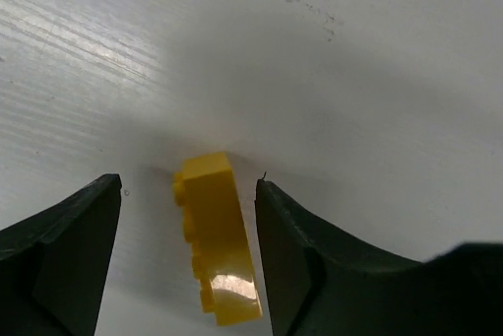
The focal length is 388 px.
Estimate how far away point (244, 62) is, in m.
0.165
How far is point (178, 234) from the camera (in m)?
0.178
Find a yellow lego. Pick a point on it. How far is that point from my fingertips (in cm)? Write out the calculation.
Where the fingertips would meet: pixel (184, 187), depth: about 14.9 cm
Yellow lego: pixel (219, 244), depth: about 14.7 cm
Ahead = object depth - fingertip depth = 14.7 - 14.9 = -0.2 cm
Right of the fingertips: about 1.3 cm
Down from the fingertips: about 2.2 cm
Distance = sqrt(ahead^2 + right^2 + down^2) = sqrt((-0.2)^2 + 1.3^2 + 2.2^2) = 2.6 cm
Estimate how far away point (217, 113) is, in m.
0.169
